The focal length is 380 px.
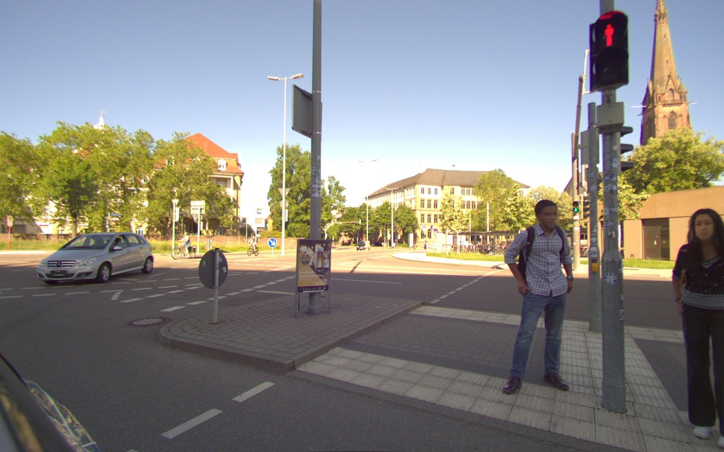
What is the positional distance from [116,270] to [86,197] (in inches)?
1444

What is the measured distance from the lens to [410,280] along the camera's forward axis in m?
12.3

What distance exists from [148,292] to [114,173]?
2196 inches

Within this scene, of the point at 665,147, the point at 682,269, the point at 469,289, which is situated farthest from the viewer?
the point at 665,147

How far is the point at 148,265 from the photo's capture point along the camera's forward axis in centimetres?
1472

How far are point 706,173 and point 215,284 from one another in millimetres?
77116

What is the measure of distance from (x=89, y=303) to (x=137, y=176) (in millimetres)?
67927

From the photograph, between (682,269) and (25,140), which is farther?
(25,140)

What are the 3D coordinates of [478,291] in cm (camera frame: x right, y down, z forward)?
(321, 170, 989)

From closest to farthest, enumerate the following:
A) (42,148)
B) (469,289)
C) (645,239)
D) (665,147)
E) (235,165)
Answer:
1. (469,289)
2. (645,239)
3. (42,148)
4. (665,147)
5. (235,165)

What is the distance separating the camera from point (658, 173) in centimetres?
6427

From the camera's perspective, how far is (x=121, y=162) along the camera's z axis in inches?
2313

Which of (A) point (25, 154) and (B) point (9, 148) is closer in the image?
(B) point (9, 148)

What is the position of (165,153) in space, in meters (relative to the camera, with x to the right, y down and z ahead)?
(-31.18, -11.34, 61.34)

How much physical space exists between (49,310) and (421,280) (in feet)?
31.1

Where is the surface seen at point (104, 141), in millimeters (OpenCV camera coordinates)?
(-36931, -11871, 55171)

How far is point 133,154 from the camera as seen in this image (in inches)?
2418

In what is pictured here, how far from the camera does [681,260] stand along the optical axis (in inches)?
116

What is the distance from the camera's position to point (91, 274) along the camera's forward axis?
11832 mm

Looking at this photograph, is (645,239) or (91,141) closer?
(645,239)

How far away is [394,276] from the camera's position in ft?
44.5

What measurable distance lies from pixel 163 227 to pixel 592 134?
68.0 meters

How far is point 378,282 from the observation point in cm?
1187
